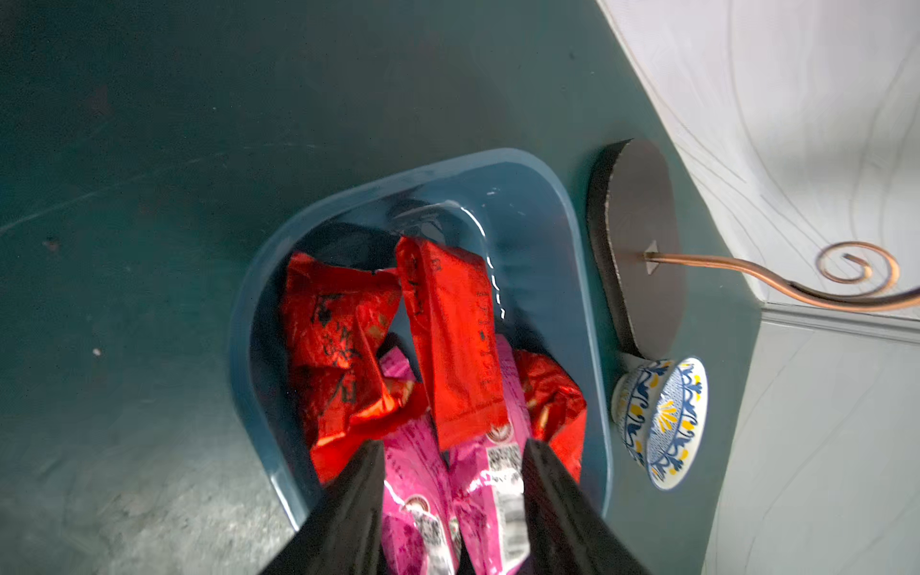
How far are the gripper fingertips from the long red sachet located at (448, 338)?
0.059 meters
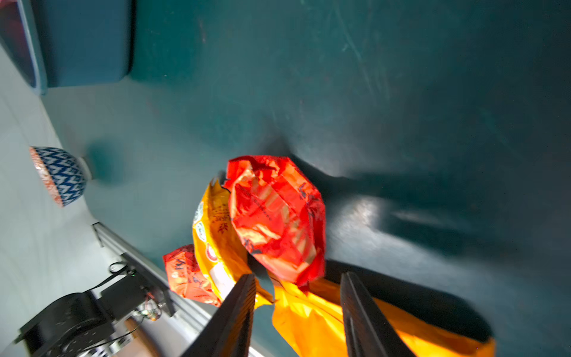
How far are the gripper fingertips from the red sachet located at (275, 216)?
0.035 meters
